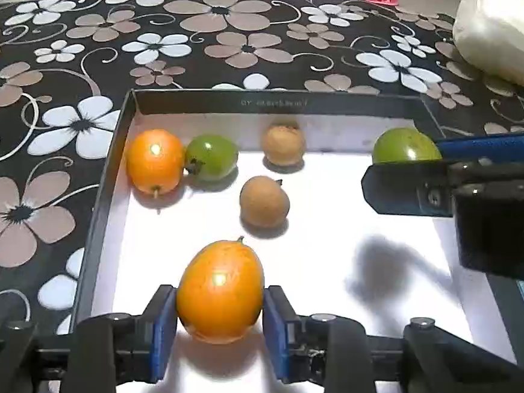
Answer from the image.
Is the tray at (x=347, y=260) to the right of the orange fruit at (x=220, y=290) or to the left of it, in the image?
Right
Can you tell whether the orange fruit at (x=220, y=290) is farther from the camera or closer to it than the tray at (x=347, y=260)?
Closer
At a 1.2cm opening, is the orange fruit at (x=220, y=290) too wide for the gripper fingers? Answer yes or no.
Yes
